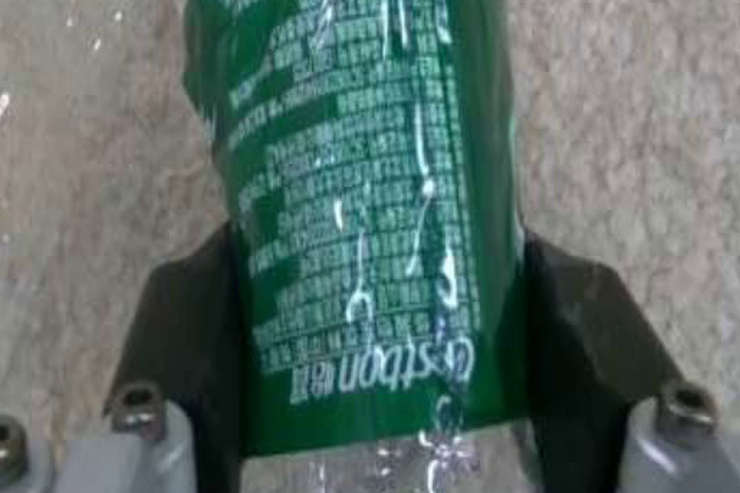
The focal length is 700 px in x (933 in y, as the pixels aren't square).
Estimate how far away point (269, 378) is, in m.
0.107
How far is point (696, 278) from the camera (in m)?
0.143
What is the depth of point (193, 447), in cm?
8.7
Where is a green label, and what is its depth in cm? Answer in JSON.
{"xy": [348, 82], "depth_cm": 10.5}
